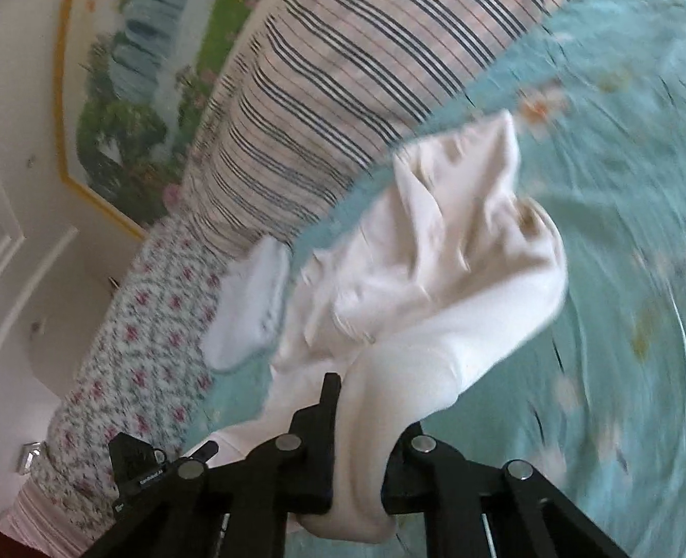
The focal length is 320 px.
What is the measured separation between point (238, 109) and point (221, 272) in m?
0.56

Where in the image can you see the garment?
(449, 280)

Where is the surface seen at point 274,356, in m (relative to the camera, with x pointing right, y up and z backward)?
(-0.135, -0.150, -0.602)

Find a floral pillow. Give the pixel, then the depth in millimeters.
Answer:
(140, 348), 711 millimeters

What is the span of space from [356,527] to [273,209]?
79.7 cm

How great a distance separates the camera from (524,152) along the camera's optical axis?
28.9cm

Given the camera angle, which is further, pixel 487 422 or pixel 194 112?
pixel 194 112

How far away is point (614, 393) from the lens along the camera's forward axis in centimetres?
10.5

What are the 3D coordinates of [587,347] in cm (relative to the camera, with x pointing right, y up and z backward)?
(13.6, -3.5, -13.4)

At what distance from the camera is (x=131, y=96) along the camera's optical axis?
0.89 metres

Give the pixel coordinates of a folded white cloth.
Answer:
(249, 306)

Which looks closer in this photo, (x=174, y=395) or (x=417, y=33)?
(x=417, y=33)

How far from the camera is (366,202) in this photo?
0.60m

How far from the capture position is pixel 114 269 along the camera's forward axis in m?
2.10

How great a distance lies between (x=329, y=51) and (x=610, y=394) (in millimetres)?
625

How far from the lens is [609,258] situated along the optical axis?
0.486 feet

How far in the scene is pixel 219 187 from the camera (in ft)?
2.66

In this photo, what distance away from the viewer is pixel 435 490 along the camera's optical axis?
0.06 m

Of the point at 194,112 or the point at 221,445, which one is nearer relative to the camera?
the point at 221,445

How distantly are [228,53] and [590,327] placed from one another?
3.296ft
